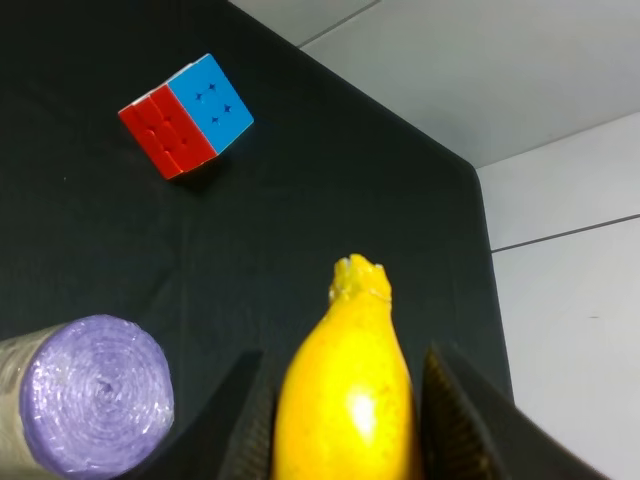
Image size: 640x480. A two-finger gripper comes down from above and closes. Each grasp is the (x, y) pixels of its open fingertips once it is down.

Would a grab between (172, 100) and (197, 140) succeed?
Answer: No

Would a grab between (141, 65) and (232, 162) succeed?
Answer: Yes

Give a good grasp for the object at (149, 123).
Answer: [[151, 70], [219, 165]]

